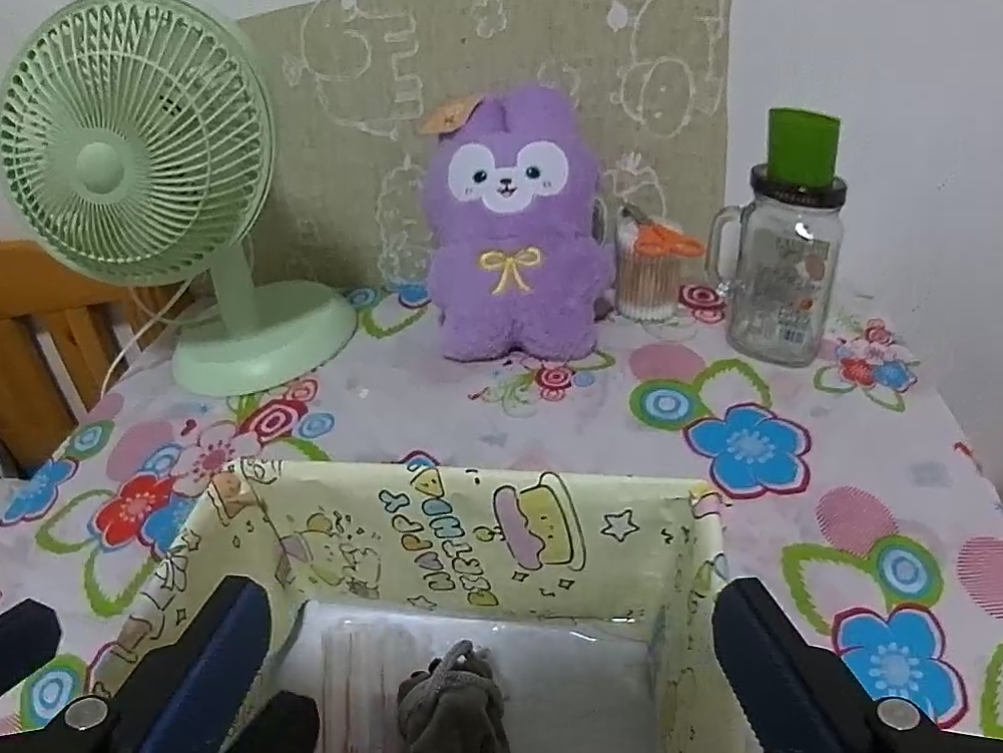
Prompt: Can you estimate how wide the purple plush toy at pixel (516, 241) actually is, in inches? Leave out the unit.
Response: 5.0

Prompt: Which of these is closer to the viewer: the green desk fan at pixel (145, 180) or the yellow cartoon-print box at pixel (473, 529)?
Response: yellow cartoon-print box

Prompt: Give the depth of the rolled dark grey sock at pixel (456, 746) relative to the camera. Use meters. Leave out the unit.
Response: 0.177

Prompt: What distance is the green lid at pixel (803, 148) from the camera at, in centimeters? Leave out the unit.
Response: 34.3

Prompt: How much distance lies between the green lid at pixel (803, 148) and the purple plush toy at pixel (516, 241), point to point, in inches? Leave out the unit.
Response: 8.4

